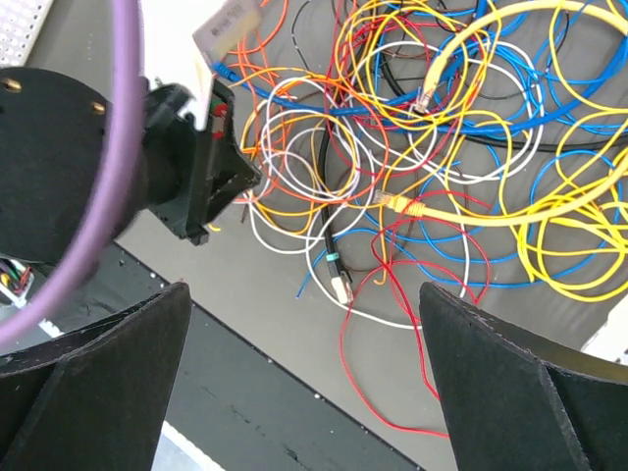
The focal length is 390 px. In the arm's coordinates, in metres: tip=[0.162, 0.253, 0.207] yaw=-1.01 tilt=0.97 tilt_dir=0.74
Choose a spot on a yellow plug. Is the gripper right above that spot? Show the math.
Yellow plug: pixel (399, 203)
Spot straight below the gripper: (365, 278)
Gap right in the image ≈ 0.032 m
Gap up in the image ≈ 0.062 m
Image right, in the arm's axes = (cos(yaw), sin(yaw)) = (cos(-1.01), sin(-1.01)) = (0.532, -0.847)
Image up, in the arm's axes = (-sin(yaw), cos(yaw)) = (0.847, 0.532)
Move = gap right × image right + gap up × image up = 0.032 × (0.532, -0.847) + 0.062 × (0.847, 0.532) = (0.070, 0.006) m
Goal = tip + move = (0.162, 0.253) + (0.070, 0.006) = (0.232, 0.259) m
Length of the move = √(0.070² + 0.006²) = 0.070 m
Lined up (within 0.02 m)? 0.070 ≥ 0.02, so no
